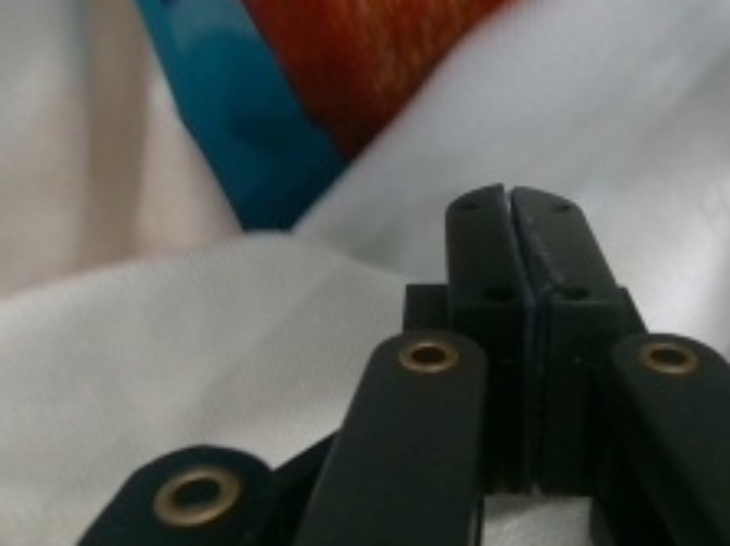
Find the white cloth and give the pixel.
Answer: <60, 413>
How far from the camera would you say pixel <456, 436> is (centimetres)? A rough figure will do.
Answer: 6
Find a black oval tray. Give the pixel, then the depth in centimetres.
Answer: Black oval tray not visible.
